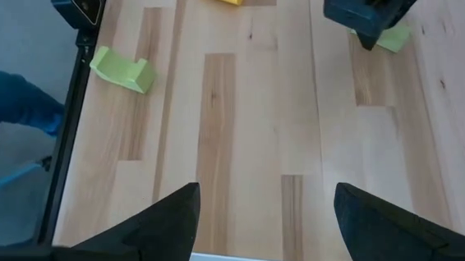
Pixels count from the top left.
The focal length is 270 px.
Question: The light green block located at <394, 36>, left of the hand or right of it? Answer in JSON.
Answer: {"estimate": "right"}

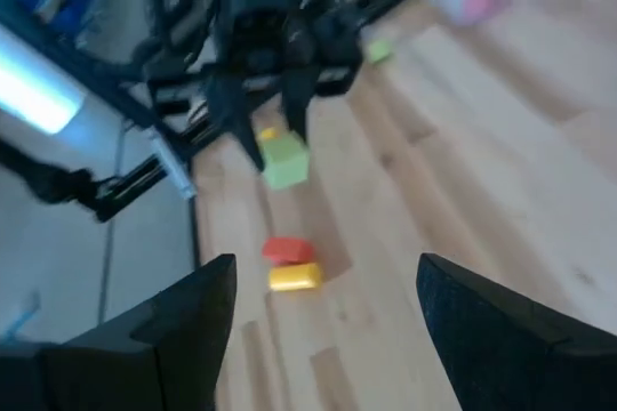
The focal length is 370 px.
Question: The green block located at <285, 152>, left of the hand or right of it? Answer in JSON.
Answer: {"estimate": "left"}

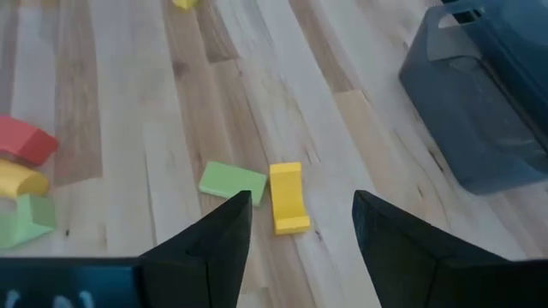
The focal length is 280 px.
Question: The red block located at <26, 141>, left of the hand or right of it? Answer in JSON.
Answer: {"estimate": "left"}

